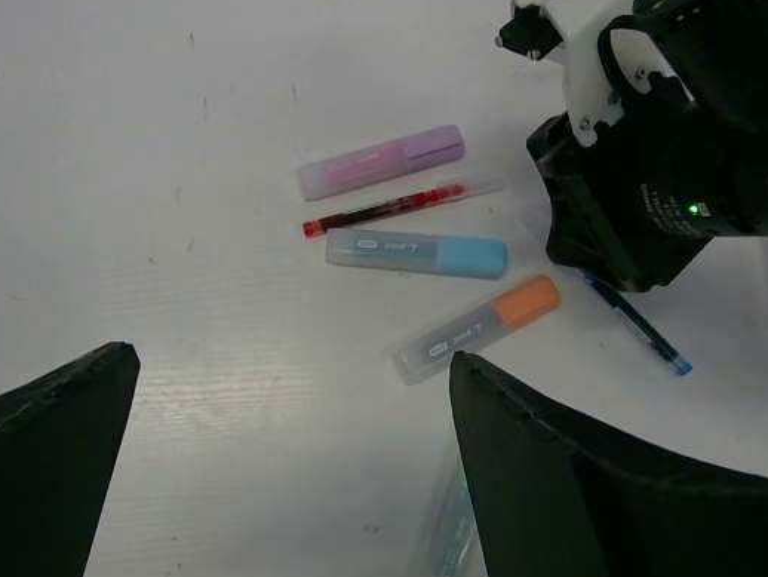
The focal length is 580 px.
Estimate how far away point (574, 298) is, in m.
0.385
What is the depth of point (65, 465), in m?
0.110
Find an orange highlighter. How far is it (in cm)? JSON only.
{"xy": [476, 328], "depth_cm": 36.6}
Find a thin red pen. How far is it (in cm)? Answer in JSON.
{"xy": [463, 187], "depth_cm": 40.1}
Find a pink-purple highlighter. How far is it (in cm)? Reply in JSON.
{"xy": [439, 146], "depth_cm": 39.3}
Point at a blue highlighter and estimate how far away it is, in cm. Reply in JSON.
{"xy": [466, 257], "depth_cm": 37.4}
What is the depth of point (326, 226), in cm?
38.7
